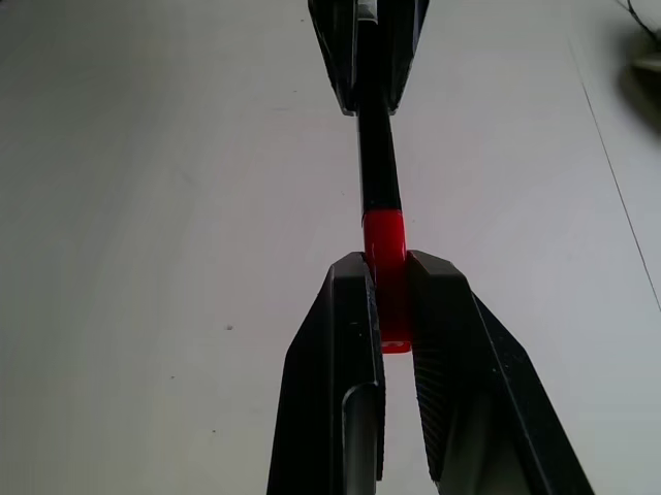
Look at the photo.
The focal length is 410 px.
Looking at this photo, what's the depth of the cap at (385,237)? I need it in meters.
Roughly 0.096 meters from the viewpoint.
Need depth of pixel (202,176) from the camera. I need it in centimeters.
I'd estimate 21.2 centimeters.
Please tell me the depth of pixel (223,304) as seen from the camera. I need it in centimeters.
18.4 centimeters from the camera.
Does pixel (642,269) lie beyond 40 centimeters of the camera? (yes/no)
No
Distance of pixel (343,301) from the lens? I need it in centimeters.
About 7.2 centimeters.
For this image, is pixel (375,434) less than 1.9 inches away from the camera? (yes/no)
No
